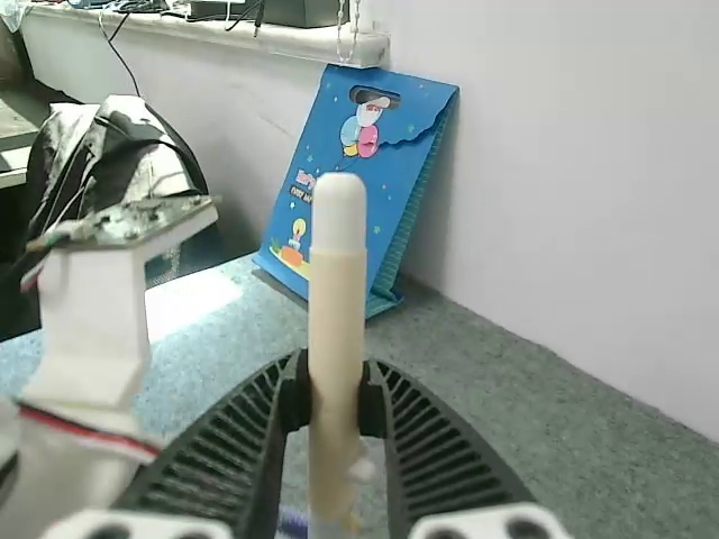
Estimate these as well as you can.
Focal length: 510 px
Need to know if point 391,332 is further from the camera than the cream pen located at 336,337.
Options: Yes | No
Yes
